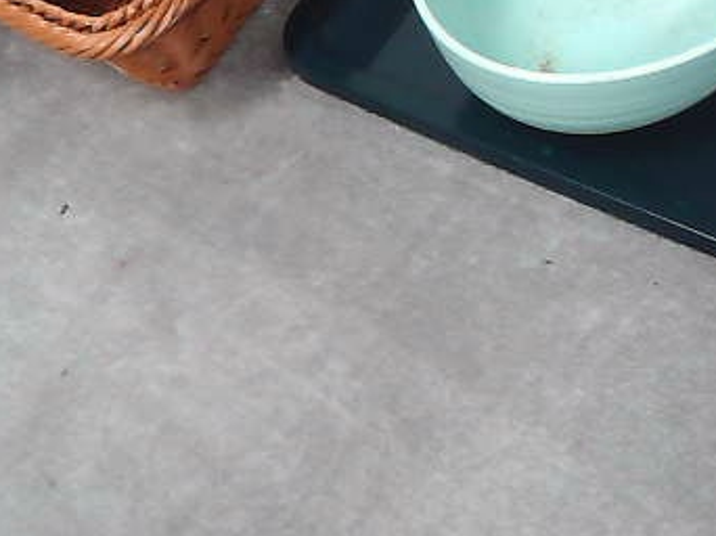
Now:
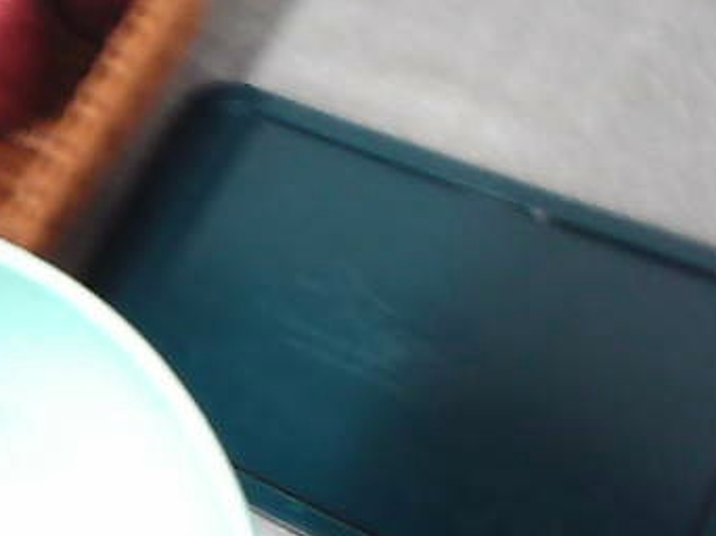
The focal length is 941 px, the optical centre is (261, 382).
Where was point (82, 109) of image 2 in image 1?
out of view
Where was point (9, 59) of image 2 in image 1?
out of view
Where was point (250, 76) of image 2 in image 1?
out of view
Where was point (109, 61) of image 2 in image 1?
out of view
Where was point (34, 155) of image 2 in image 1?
out of view
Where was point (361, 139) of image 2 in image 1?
out of view
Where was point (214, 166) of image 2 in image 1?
out of view
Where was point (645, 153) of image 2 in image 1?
out of view
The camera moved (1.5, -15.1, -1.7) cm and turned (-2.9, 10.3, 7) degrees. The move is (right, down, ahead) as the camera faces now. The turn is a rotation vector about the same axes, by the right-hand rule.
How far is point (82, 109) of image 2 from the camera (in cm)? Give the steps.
In image 1: out of view, so can't triangulate
Depth by eye ≈ 35.6 cm
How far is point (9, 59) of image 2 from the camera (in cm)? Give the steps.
In image 1: out of view, so can't triangulate
Depth by eye ≈ 38.5 cm
